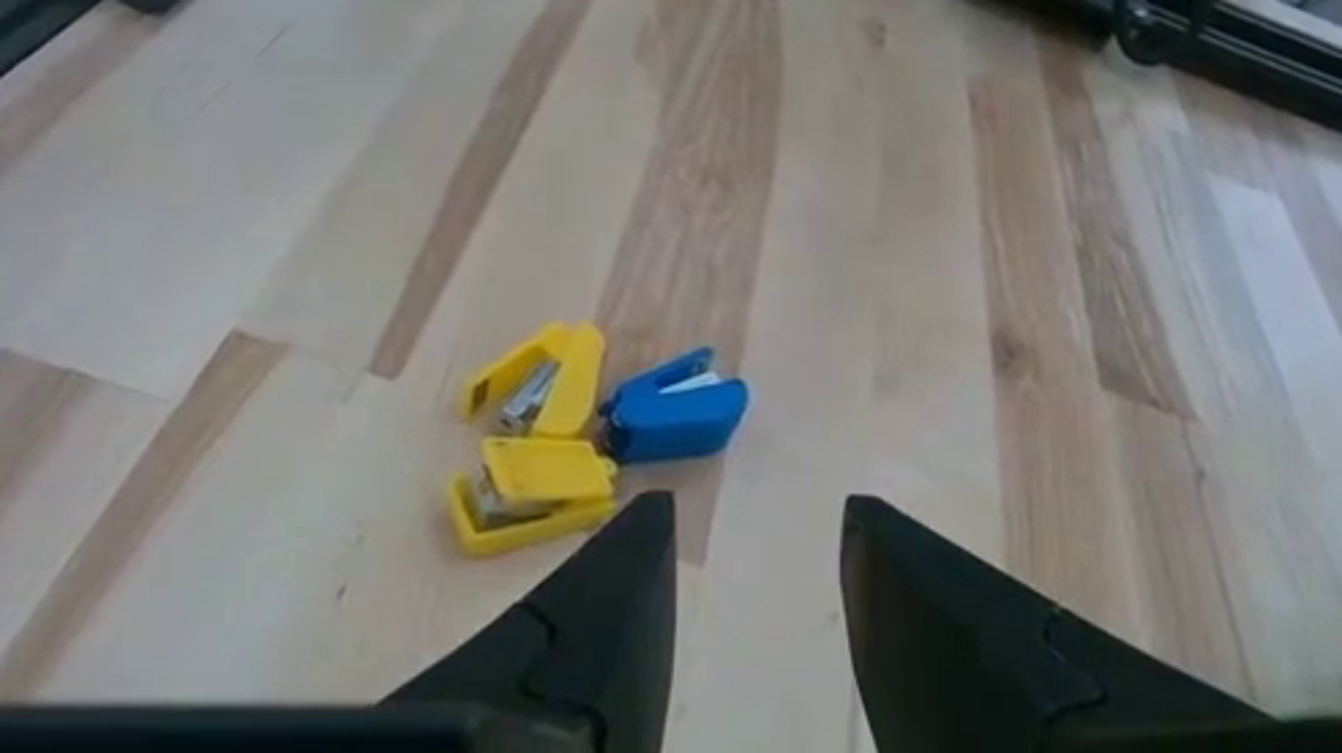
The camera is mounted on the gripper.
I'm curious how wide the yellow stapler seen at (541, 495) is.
approximately 25 millimeters
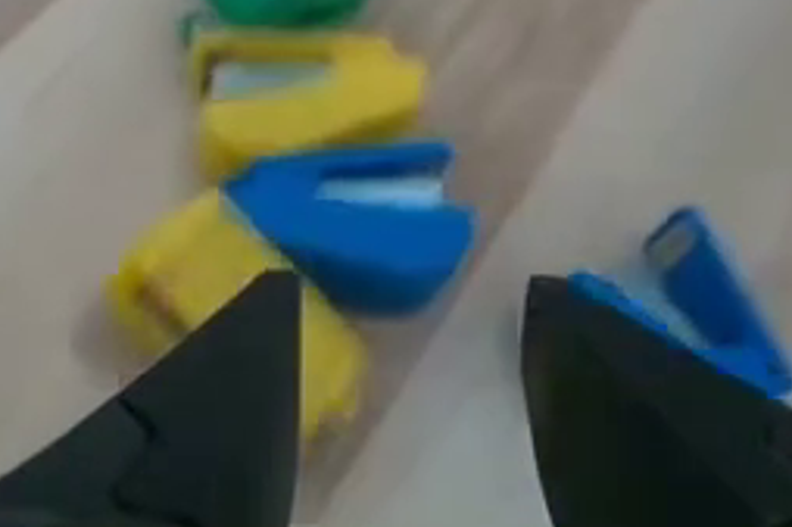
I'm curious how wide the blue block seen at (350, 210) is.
approximately 32 millimeters
